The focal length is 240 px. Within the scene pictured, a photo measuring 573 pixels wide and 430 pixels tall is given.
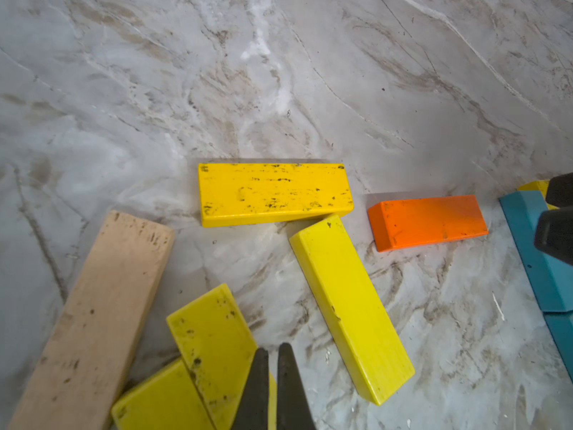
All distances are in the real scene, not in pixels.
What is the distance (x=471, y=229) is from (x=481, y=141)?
112 mm

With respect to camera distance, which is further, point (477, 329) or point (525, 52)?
point (525, 52)

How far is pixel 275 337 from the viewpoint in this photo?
12.3 centimetres

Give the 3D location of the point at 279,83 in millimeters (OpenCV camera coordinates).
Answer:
(-6, -88, 177)

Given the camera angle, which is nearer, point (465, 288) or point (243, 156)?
point (243, 156)

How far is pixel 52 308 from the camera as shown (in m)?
0.092

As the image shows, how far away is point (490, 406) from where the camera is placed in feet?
0.519

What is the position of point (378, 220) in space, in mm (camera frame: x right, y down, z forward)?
(58, 4, 161)

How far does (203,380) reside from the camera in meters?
0.094

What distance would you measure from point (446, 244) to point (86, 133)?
24.0cm

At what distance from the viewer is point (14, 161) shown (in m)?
0.102

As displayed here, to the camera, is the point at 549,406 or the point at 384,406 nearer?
the point at 384,406

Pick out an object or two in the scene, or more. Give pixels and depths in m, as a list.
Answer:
- beige plank (100,320): 0.087 m

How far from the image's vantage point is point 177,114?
0.459ft

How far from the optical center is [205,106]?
14.9 centimetres

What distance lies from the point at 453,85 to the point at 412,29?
6.7cm

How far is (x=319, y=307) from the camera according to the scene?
0.446 ft

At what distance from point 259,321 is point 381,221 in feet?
0.310
